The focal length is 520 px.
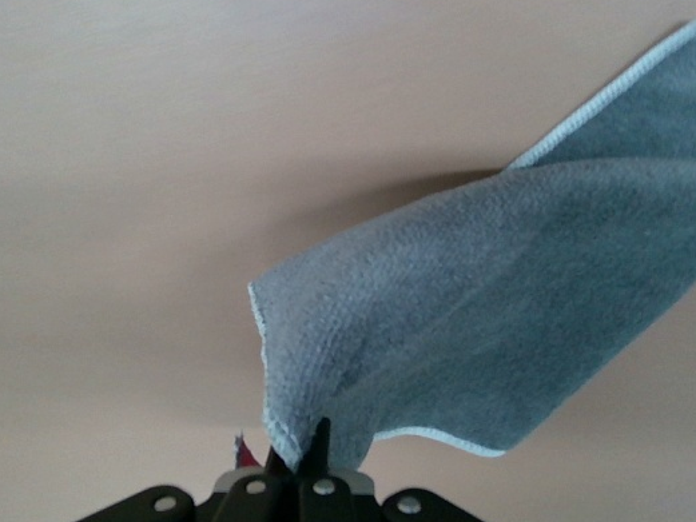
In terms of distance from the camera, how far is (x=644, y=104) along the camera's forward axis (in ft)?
0.736

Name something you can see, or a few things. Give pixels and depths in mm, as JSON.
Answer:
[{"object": "cloth", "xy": [510, 325], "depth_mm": 237}]

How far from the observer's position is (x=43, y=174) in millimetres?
240

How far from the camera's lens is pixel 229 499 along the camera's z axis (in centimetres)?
11.3

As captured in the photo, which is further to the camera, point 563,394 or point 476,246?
point 563,394

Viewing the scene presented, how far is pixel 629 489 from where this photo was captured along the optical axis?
29.2 centimetres

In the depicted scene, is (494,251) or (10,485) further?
(10,485)

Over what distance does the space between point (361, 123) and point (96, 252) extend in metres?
0.144

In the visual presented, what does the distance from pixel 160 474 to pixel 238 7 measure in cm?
25.2

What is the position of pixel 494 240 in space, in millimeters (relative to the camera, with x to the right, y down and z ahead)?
(56, -8, 198)

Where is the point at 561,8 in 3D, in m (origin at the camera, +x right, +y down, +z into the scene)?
(0.088, -0.105, 0.213)

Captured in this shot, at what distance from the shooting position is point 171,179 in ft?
0.786

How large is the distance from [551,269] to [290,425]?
141 millimetres

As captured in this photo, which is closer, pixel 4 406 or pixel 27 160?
pixel 27 160

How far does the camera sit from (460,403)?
0.255m

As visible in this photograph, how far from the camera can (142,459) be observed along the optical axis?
292mm

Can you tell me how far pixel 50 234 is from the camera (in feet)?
0.818

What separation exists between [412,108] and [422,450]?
0.597ft
